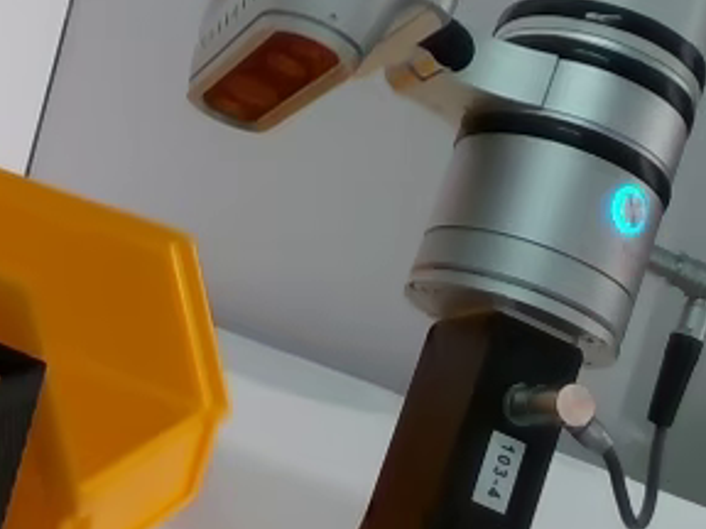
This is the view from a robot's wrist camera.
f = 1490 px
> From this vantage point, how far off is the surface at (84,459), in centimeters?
55.7
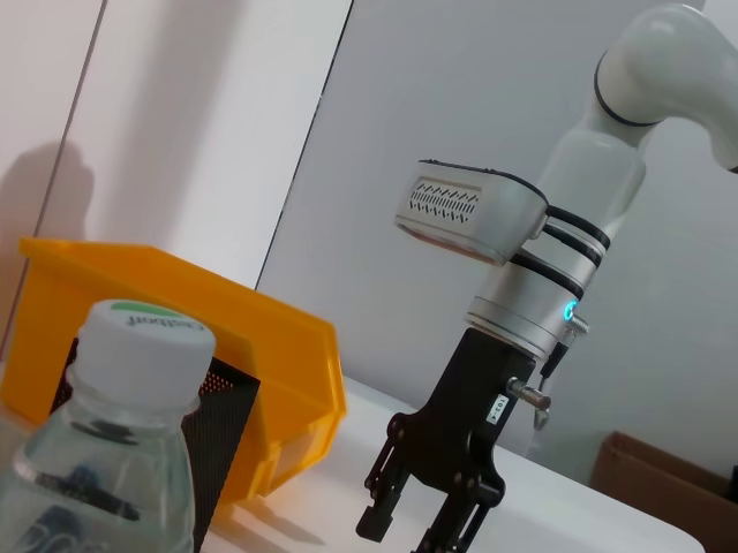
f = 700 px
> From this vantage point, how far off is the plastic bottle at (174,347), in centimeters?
16.7
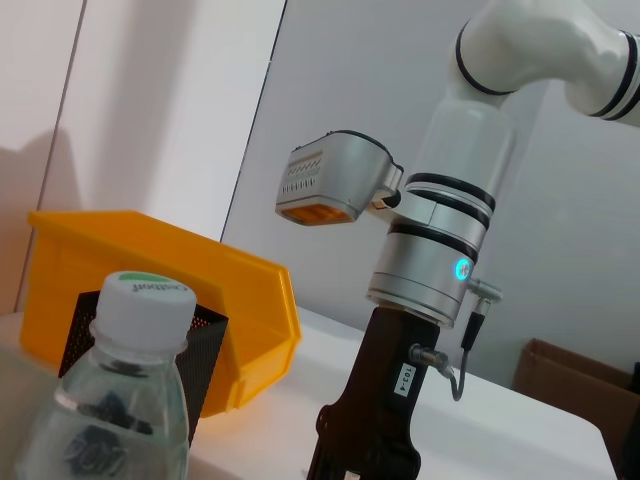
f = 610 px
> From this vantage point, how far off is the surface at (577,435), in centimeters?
72.6
